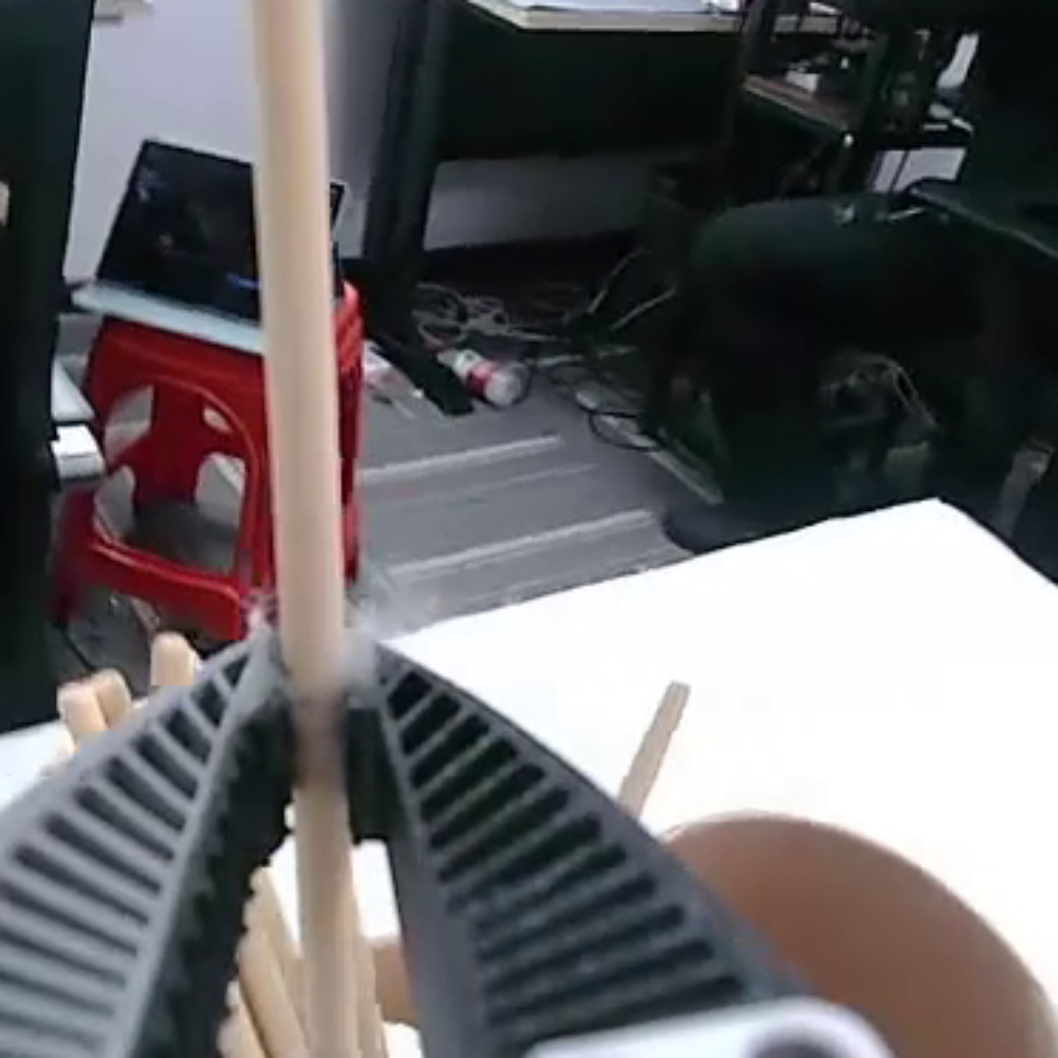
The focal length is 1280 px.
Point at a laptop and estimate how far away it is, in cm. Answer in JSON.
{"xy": [177, 271], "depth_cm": 141.7}
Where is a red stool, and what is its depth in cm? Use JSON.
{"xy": [226, 391], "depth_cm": 140.4}
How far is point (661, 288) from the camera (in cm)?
230.0
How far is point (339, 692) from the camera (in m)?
0.125
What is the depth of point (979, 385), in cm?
162.8
